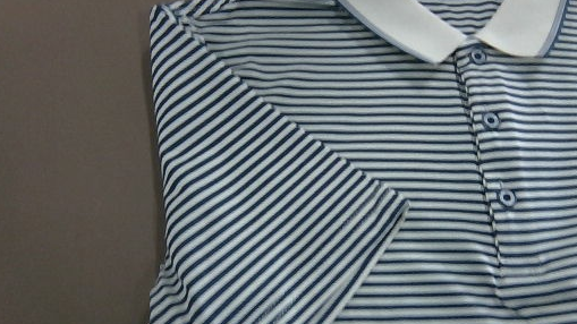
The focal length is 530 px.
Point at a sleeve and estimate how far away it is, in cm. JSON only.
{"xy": [279, 227], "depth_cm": 27.6}
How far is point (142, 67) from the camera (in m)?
0.287
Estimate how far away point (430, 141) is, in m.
0.304
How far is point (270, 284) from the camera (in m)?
0.263
